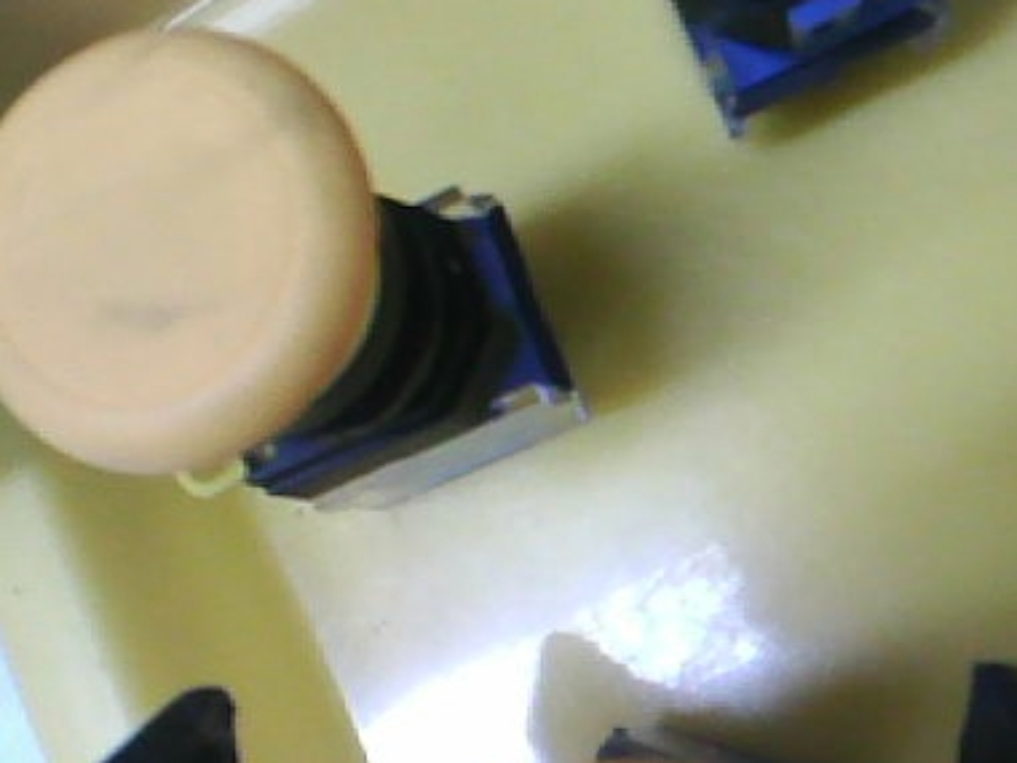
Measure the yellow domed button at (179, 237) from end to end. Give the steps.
True size ~ 3.8 cm
Edge pixels: (9, 408), (323, 94)
Size in pixels = sqrt((323 - 9)**2 + (408 - 94)**2) = 444 px
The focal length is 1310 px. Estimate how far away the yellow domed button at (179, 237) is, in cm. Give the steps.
Distance from the camera = focal length * true size / size in pixels = 1310 * 3.8 / 444 = 11.2 cm
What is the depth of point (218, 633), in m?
0.17
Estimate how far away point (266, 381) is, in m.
0.11
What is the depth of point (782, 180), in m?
0.18
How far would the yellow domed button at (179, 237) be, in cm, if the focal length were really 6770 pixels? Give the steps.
Distance from the camera = focal length * true size / size in pixels = 6770 * 3.8 / 444 = 57.9 cm
